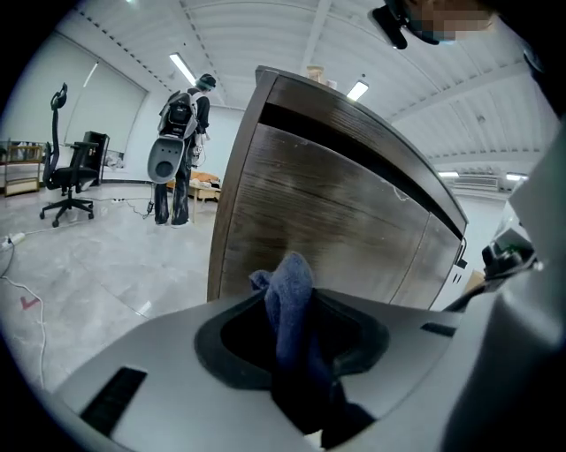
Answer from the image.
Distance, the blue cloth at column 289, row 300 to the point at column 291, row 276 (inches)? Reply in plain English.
Going straight from the blue cloth at column 289, row 300 to the point at column 291, row 276 covers 0.6 in.
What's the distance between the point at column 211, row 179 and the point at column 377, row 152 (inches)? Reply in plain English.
The distance of the point at column 211, row 179 from the point at column 377, row 152 is about 142.9 in.
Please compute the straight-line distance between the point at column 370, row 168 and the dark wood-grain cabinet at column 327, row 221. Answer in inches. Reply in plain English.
The real-world distance between the point at column 370, row 168 and the dark wood-grain cabinet at column 327, row 221 is approximately 4.1 in.
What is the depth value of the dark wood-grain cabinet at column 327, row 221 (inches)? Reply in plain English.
From the viewpoint of this photo, the dark wood-grain cabinet at column 327, row 221 is 6.7 in away.
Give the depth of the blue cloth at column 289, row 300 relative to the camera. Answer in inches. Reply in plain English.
The photo places the blue cloth at column 289, row 300 at a depth of 3.0 in.
